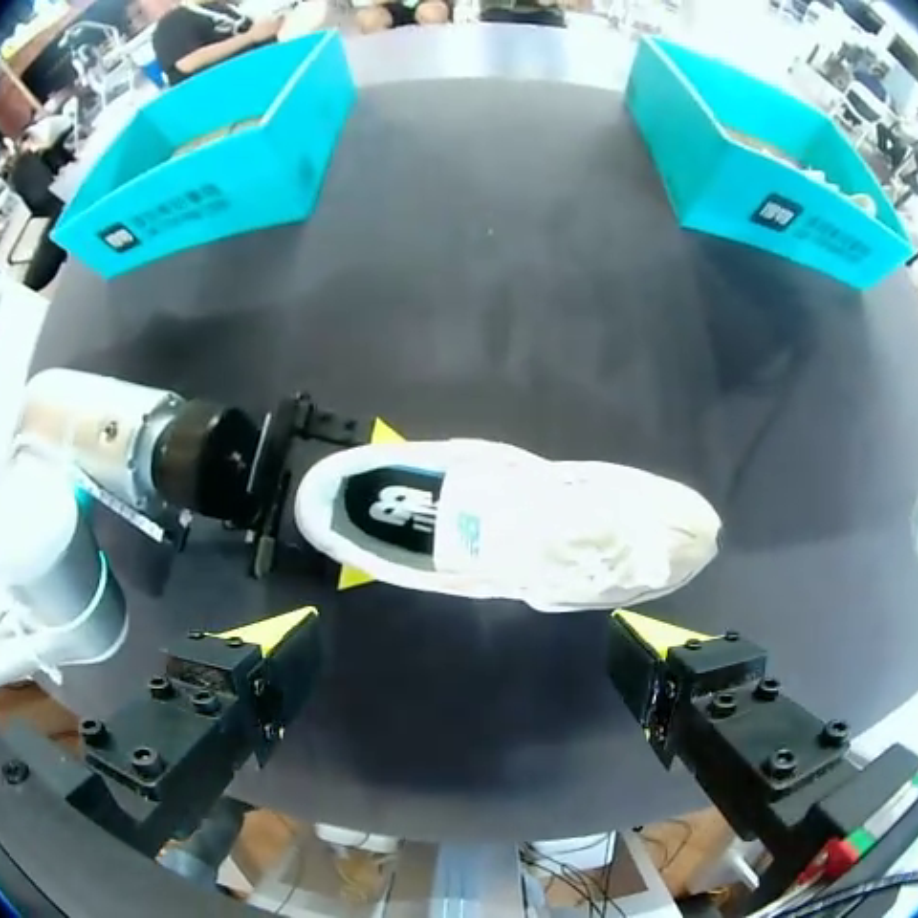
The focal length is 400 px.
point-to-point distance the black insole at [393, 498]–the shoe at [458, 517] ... 6.4 cm
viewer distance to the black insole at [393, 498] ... 26.7 cm
